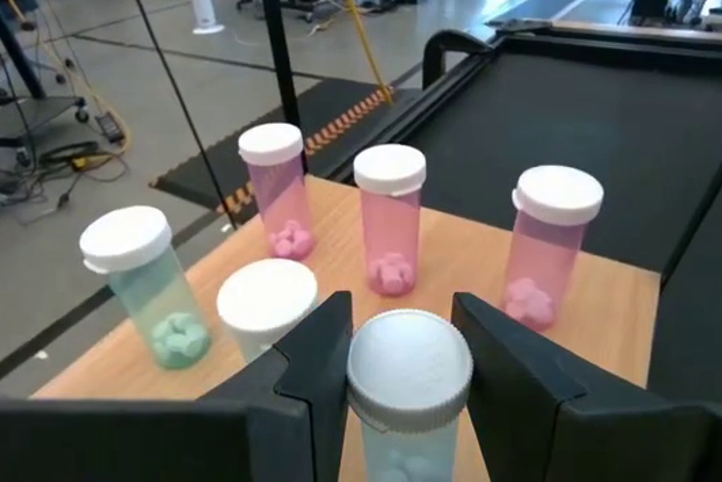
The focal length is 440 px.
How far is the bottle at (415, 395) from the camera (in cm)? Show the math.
True span ≈ 2.3 cm
Opposite edges: (348, 395), (467, 395)
Span in the image = 467 − 348 = 119 px
Depth = focal length × true span ÷ span in the image = 440 × 2.3 ÷ 119 = 8.5 cm
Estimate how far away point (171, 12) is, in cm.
429.7
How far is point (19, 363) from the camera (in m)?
1.27
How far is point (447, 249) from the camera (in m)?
0.22
